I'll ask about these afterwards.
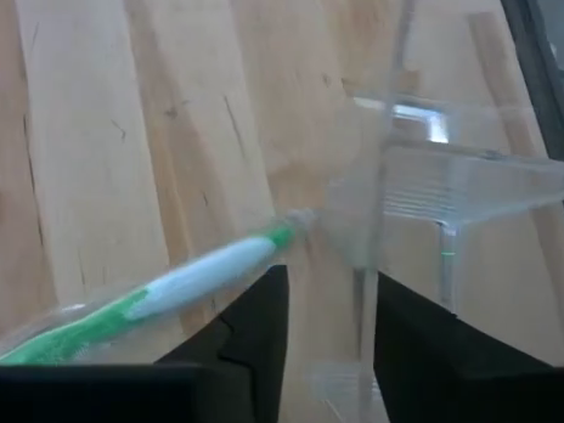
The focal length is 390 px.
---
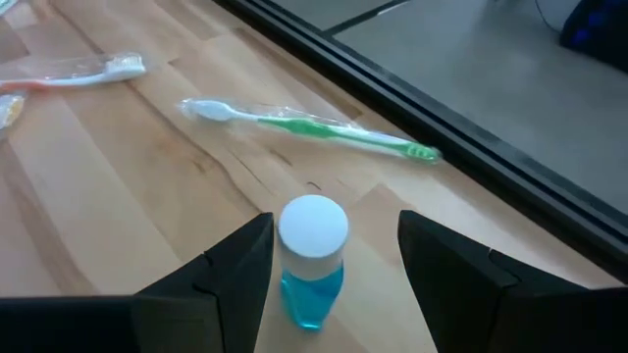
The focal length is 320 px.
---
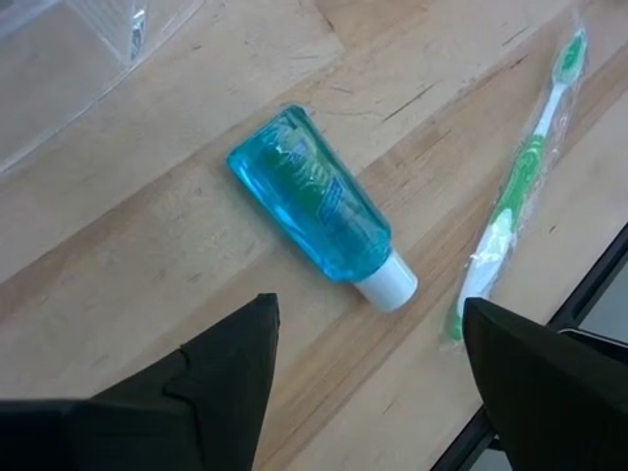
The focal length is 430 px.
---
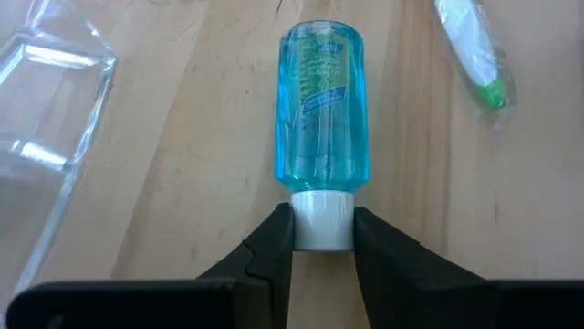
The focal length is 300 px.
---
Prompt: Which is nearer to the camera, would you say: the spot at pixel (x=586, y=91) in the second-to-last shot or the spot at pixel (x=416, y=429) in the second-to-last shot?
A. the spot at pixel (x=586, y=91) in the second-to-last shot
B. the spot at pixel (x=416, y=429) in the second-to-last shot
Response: B

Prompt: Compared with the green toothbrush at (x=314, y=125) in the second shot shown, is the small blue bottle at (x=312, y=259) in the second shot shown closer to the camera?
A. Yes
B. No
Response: A

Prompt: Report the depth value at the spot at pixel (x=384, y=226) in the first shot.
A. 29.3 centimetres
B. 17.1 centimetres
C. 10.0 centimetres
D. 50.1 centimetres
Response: B

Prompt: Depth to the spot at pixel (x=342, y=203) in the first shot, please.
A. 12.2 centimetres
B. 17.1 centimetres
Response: B

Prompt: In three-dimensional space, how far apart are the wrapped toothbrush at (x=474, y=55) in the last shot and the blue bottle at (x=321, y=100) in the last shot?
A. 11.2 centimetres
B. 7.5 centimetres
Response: B

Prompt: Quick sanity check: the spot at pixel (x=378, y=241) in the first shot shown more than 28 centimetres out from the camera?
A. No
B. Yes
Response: A

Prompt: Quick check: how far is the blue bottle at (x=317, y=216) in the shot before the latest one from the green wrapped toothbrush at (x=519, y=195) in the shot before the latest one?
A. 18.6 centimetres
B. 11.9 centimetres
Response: B

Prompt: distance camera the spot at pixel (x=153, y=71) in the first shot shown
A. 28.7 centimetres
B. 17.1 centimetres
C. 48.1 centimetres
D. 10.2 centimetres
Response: B

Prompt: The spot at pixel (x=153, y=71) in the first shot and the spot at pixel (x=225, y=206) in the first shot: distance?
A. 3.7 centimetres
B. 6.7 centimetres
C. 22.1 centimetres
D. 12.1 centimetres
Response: B

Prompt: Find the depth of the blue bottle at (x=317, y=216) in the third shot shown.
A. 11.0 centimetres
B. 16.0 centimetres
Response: B

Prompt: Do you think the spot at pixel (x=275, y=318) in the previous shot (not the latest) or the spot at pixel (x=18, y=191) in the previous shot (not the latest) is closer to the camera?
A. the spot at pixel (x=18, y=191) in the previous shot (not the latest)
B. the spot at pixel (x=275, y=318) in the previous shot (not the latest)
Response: B

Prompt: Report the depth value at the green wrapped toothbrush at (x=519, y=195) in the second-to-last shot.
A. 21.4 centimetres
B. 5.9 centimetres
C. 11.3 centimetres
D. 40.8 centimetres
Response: A

